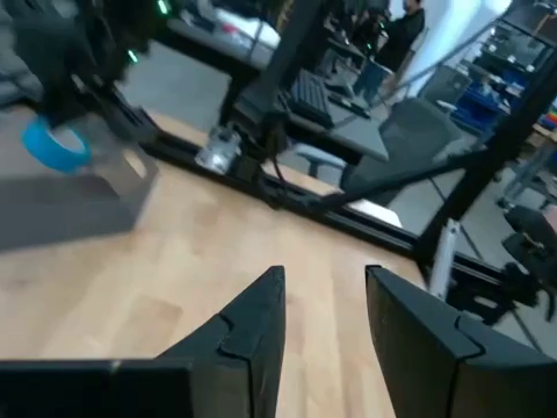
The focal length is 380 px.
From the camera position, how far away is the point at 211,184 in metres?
0.631

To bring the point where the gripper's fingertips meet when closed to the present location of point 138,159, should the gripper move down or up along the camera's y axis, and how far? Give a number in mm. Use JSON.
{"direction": "up", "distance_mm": 82}

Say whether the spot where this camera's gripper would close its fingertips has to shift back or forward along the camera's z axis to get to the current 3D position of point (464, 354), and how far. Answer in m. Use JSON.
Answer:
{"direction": "back", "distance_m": 0.051}

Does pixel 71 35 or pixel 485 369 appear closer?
pixel 485 369

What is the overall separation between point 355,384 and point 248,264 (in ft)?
0.643

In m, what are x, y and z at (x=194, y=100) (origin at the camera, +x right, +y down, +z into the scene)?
(-0.641, -0.829, 2.895)

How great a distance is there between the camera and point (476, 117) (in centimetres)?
460.4

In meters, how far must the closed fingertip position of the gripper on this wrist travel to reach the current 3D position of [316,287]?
0.418

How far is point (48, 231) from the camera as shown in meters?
0.384

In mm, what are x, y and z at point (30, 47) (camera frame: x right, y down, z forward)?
(-214, -140, 329)

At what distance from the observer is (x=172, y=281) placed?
1.390 ft

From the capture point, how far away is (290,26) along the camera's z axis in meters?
0.546

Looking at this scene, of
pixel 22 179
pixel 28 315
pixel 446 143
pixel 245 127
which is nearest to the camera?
pixel 28 315

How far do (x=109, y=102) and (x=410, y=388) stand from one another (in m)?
0.383

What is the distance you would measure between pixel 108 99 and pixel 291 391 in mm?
341

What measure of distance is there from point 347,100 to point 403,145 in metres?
0.271

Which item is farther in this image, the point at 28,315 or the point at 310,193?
the point at 310,193

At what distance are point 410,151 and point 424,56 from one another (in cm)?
380.4

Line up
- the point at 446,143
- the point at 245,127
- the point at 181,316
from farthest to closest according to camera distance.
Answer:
the point at 446,143, the point at 245,127, the point at 181,316

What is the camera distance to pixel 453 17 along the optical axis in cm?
422.2

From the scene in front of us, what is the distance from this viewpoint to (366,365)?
43.5 cm

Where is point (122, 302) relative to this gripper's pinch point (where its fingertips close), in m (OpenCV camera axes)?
(-0.169, 0.073, 0.268)

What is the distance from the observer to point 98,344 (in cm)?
33.2

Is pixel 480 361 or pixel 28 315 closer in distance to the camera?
pixel 480 361

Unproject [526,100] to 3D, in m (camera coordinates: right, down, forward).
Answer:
(0.369, -0.162, 0.546)

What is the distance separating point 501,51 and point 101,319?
5.159m

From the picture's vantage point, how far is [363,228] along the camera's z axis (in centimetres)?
68.2
